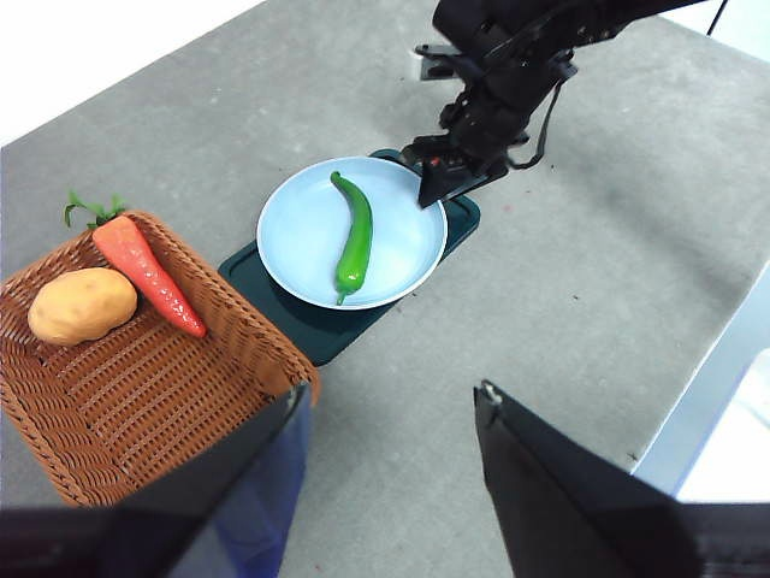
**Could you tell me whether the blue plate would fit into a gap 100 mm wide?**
no

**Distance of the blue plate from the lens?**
Its depth is about 609 mm.

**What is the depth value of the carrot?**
510 mm.

